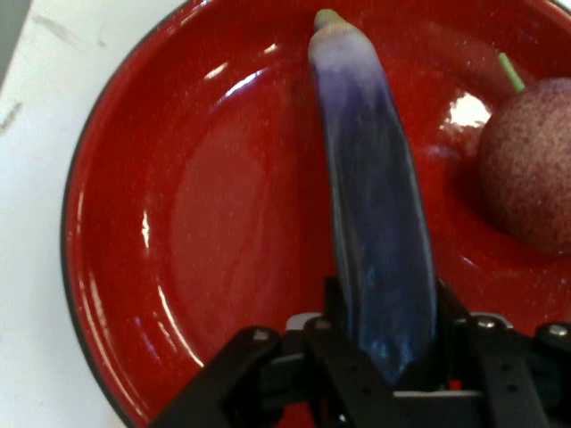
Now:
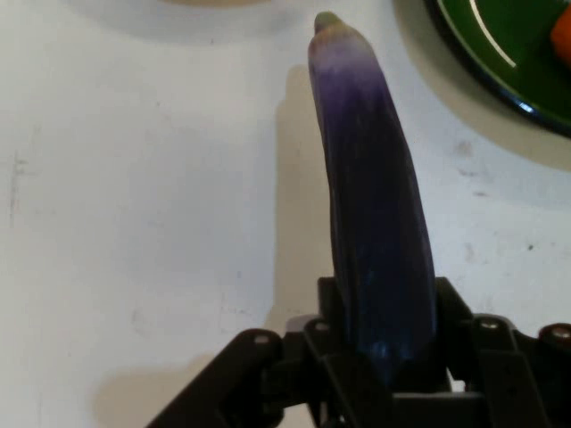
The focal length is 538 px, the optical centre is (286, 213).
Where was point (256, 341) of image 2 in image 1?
on the gripper
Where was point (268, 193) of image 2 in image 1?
out of view
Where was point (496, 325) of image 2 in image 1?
on the gripper
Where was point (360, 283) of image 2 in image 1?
moved
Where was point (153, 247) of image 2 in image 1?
out of view
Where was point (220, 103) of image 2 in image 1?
out of view
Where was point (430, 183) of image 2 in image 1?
out of view
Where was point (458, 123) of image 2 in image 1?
out of view
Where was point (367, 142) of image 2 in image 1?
moved
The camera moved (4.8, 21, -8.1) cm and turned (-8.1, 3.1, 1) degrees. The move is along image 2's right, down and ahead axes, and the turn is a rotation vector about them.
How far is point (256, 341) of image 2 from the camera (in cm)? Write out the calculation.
In image 1: it moves with the camera, so can't triangulate
Estimated depth ≈ 13.2 cm
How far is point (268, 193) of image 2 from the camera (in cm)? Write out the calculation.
In image 1: out of view, so can't triangulate
Estimated depth ≈ 28.8 cm
